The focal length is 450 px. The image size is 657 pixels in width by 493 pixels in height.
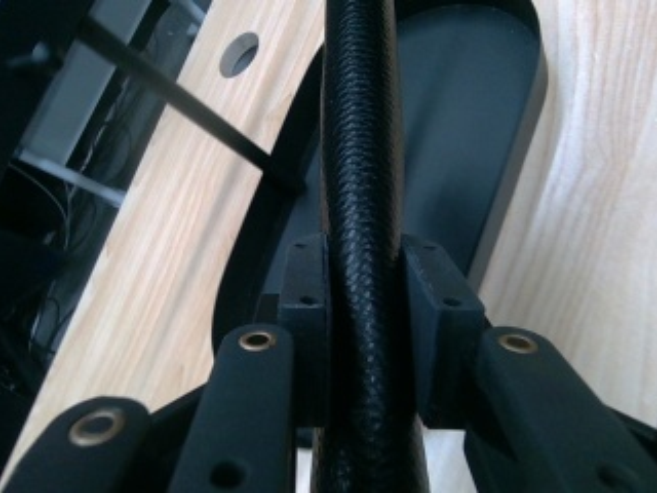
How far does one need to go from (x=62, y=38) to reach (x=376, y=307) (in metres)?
0.169

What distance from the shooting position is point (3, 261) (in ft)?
4.341

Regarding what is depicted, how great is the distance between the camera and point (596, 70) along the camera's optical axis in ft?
0.780

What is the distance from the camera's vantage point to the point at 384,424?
83mm

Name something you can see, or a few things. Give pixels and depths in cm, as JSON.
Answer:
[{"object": "black braided rod", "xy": [360, 185], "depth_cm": 10.7}, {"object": "tray", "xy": [487, 114], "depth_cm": 26.1}]

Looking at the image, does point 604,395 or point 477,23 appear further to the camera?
point 477,23

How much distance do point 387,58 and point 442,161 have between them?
0.476 ft

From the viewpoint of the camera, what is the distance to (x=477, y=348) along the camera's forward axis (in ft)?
0.248

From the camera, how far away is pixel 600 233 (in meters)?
0.213

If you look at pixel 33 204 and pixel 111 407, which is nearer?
pixel 111 407

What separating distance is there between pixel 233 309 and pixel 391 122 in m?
0.204

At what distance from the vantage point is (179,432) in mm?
67

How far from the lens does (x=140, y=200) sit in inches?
16.86

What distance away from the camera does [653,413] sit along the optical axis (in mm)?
183

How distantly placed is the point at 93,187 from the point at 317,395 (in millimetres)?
1610

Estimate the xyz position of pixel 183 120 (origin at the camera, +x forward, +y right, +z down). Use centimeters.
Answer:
(43.2, -14.2, -12.4)

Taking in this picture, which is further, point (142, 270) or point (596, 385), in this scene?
point (142, 270)

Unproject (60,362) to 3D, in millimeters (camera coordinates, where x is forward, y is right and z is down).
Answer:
(413, -254, 110)
